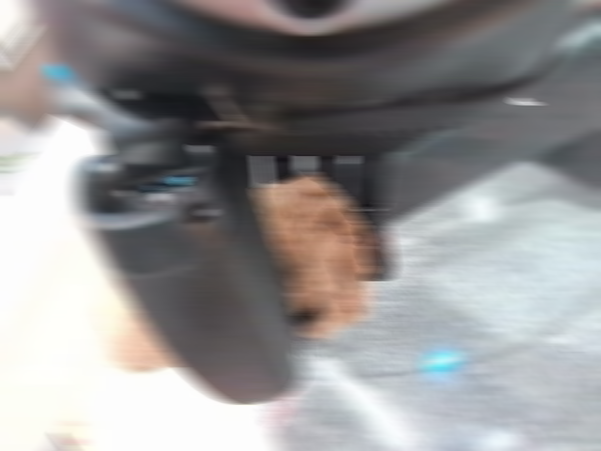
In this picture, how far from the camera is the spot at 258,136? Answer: Approx. 7.2 cm.
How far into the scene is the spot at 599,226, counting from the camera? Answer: Approx. 38.9 cm.
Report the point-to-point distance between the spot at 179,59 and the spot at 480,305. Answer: Approx. 50.6 cm.
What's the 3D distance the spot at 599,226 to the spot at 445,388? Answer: Approx. 31.2 cm.
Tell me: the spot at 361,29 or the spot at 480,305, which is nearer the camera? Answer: The spot at 361,29.
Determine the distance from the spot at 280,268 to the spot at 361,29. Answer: Approx. 5.7 cm.
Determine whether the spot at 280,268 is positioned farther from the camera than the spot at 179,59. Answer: Yes.
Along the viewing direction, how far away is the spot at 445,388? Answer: Approx. 41.2 cm.
